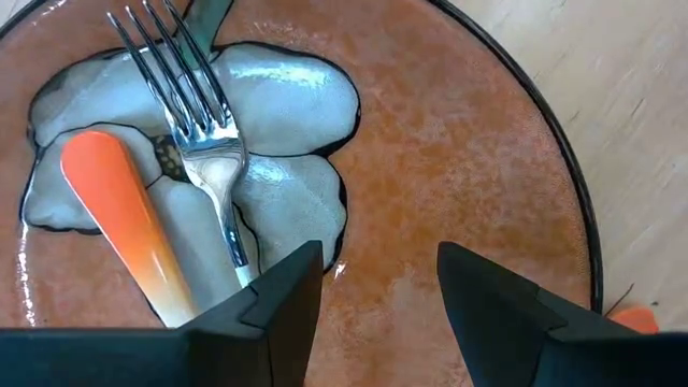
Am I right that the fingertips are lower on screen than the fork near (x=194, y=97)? Yes.
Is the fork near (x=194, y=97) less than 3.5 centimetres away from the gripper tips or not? No.
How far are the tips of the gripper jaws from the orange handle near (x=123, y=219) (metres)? 0.090 metres.
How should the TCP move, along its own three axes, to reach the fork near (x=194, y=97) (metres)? Left 0.061 metres; up 0.047 metres; forward 0.023 metres.
